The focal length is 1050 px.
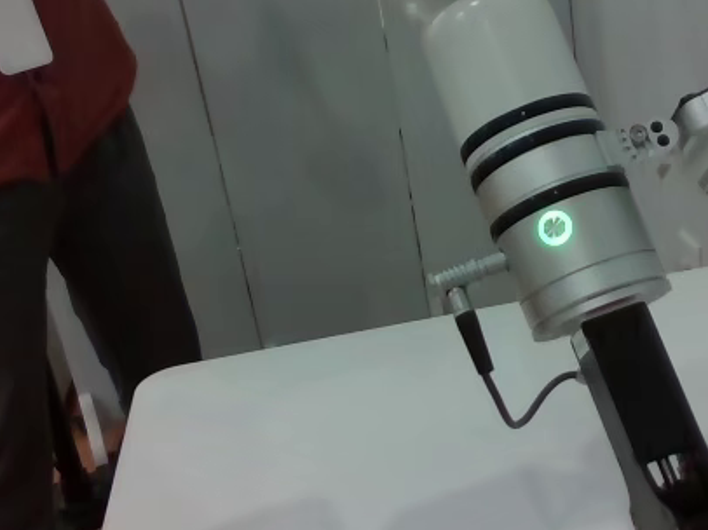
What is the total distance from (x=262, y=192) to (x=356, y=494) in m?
1.409

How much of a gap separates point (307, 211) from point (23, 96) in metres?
0.859

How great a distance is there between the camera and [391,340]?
30.48 inches

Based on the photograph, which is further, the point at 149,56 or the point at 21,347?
the point at 149,56

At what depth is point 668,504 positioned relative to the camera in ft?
1.301

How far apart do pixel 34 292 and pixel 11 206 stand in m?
0.121

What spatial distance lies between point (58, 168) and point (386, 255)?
884mm

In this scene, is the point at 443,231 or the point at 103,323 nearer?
the point at 103,323

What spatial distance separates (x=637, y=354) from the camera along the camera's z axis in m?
0.413

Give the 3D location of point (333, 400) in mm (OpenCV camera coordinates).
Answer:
(-13, 90, 705)

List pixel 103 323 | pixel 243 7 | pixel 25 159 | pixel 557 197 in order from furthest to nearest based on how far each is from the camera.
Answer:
pixel 243 7, pixel 103 323, pixel 25 159, pixel 557 197

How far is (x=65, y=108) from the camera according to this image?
4.031ft

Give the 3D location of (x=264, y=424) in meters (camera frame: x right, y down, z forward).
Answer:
(-0.058, 0.103, 0.688)

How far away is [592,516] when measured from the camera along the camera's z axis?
21.58 inches

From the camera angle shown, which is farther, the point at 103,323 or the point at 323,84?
the point at 323,84

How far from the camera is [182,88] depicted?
74.19 inches

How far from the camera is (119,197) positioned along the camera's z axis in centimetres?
135.6

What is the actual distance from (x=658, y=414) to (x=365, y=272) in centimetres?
164.5

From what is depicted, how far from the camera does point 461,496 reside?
22.90 inches

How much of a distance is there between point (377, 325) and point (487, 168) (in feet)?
5.532

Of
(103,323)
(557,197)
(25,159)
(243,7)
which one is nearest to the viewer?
(557,197)

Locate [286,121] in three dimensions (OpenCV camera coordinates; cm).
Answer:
(-12.1, -26.1, 191.6)

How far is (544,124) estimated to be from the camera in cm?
41.4
